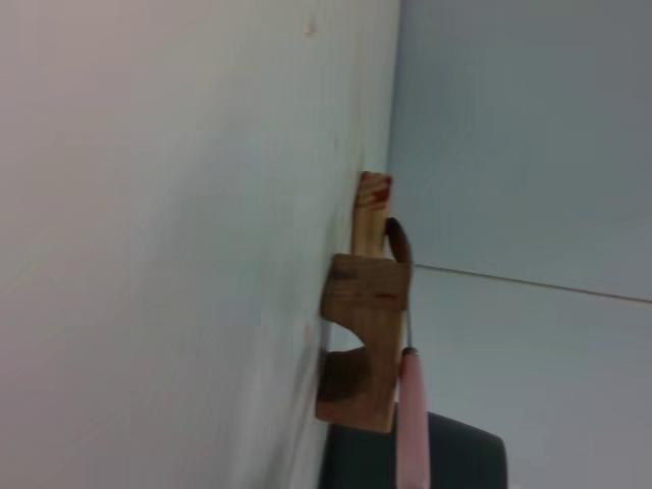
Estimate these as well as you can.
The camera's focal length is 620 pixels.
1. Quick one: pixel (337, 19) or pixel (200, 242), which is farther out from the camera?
Pixel (337, 19).
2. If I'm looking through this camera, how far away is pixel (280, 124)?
About 12.9 cm.
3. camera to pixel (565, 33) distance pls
About 42.0 cm.
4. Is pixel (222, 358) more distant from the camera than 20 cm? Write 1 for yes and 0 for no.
0
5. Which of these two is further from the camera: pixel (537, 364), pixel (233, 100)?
Pixel (537, 364).
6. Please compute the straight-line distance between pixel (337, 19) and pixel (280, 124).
About 6.7 cm.
